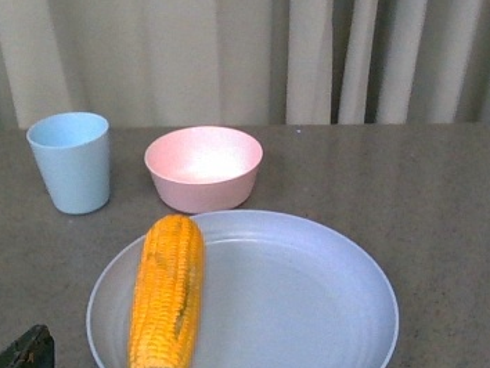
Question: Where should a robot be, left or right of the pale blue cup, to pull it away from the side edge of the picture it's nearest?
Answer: right

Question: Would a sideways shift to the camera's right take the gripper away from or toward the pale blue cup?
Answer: away from

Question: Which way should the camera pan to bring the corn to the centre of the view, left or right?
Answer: left

